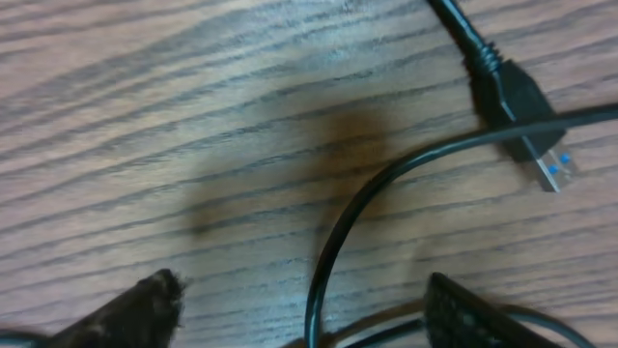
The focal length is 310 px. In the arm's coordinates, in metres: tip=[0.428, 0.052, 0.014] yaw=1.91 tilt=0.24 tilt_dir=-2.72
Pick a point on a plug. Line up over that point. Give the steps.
Plug: at (509, 98)
Going straight down, the gripper lands at: (307, 257)
Offset right in the image ≈ 0.060 m
Offset up in the image ≈ 0.057 m
Image right, in the arm's axes = (cos(yaw), sin(yaw)) = (cos(1.91), sin(1.91)) = (-0.333, 0.943)
Image up, in the arm's axes = (-sin(yaw), cos(yaw)) = (-0.943, -0.333)
Move = offset right * image right + offset up * image up = 0.060 * (-0.333, 0.943) + 0.057 * (-0.943, -0.333) = (-0.074, 0.038) m
Target = tip + move = (0.428, 0.052) + (-0.074, 0.038) = (0.354, 0.090) m
Length of the move = sqrt((-0.074)^2 + 0.038^2) = 0.083 m
Lined up before moving (within 0.02 m)? 0.083 >= 0.02, so no
